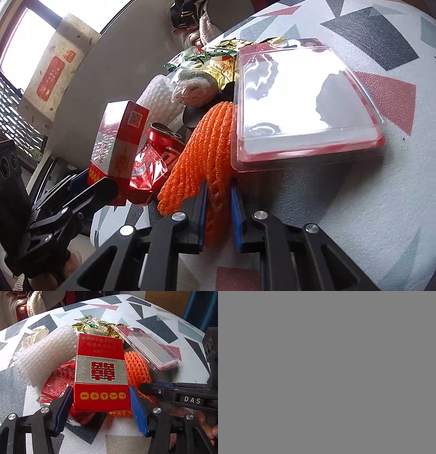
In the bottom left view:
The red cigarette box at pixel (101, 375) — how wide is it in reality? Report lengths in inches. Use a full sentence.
The estimated width of the red cigarette box at pixel (101, 375) is 2.1 inches.
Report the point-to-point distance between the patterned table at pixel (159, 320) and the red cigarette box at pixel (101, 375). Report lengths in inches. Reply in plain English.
Straight-line distance, the patterned table at pixel (159, 320) to the red cigarette box at pixel (101, 375): 15.2 inches.
